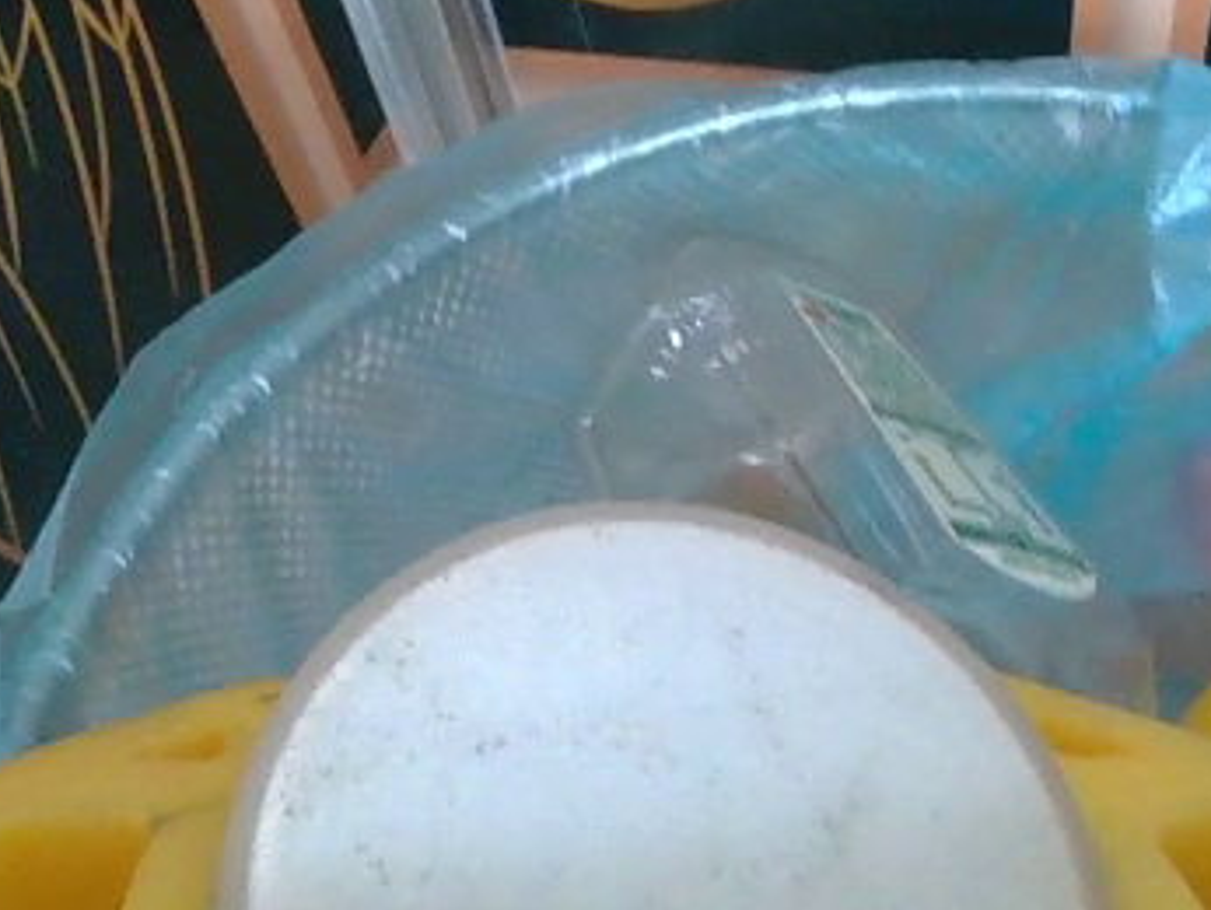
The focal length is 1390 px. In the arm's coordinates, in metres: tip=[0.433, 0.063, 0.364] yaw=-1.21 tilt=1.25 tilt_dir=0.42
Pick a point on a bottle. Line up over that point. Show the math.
Bottle: pixel (757, 397)
Spot straight below the gripper: (574, 753)
Error right in the picture ≈ 0.015 m
Error up in the picture ≈ 0.112 m
Picture right, in the arm's axes = (cos(yaw), sin(yaw)) = (cos(-1.21), sin(-1.21)) = (0.353, -0.936)
Picture up, in the arm's axes = (-sin(yaw), cos(yaw)) = (0.936, 0.353)
Move = error right * picture right + error up * picture up = 0.015 * (0.353, -0.936) + 0.112 * (0.936, 0.353) = (0.110, 0.025) m
New position = tip + move = (0.433, 0.063) + (0.110, 0.025) = (0.543, 0.088) m
Distance to move = sqrt(0.110^2 + 0.025^2) = 0.113 m
Lined up already (within 0.02 m)? 0.113 >= 0.02, so no
